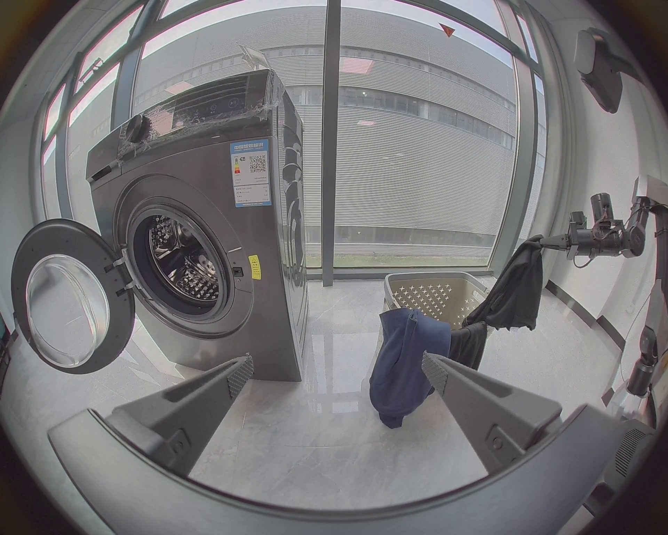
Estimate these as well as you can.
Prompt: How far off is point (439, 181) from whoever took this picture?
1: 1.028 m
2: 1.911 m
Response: 1

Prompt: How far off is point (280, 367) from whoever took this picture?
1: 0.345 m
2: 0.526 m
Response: 2

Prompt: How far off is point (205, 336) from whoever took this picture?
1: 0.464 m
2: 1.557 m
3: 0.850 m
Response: 1

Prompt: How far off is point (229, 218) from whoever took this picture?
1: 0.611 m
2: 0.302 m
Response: 2

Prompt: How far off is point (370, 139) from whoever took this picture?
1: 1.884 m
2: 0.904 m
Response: 2

